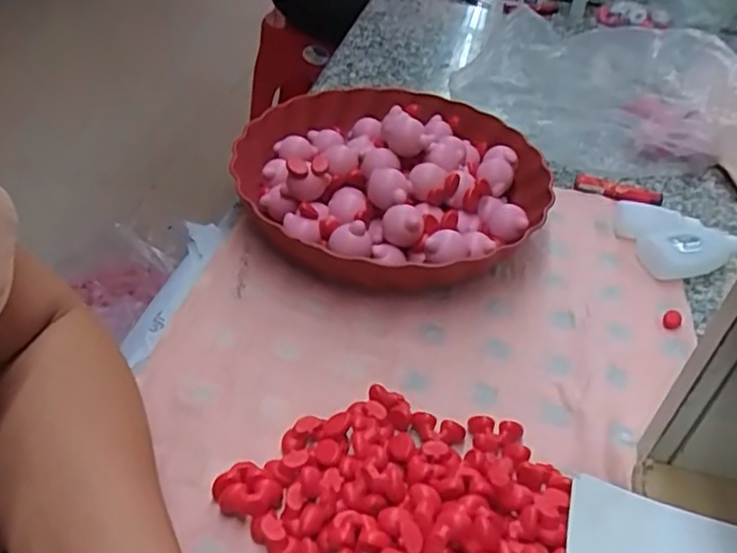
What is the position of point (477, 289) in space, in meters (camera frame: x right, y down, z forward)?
(0.081, 0.010, 0.483)

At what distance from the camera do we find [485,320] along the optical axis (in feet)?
1.503

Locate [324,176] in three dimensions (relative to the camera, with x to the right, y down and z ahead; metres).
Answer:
(-0.034, -0.076, 0.492)

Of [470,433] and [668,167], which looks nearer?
[470,433]

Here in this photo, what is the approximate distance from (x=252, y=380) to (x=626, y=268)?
11.88 inches

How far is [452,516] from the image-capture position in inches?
11.90

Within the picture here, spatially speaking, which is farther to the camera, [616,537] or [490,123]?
[490,123]

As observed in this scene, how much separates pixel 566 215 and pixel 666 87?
0.166 m

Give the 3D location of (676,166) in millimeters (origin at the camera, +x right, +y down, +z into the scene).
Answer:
(288, -103, 605)

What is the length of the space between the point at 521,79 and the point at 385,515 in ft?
1.764

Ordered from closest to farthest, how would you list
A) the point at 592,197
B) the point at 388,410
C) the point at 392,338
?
the point at 388,410 < the point at 392,338 < the point at 592,197

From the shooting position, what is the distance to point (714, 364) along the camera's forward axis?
307 millimetres

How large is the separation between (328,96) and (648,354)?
1.187 ft

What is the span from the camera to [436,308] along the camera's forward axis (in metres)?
0.459

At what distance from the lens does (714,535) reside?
0.323 m

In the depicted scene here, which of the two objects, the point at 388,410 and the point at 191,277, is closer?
the point at 388,410

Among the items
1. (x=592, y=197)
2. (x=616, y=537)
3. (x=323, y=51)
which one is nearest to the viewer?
(x=616, y=537)

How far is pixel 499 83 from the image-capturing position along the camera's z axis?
74.0cm

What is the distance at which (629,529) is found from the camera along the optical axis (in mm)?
314

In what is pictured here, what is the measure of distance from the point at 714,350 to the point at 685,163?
36.3 cm

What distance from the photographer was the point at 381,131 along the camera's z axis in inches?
22.35

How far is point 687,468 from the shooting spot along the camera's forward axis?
1.169 ft

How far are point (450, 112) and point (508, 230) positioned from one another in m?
0.168
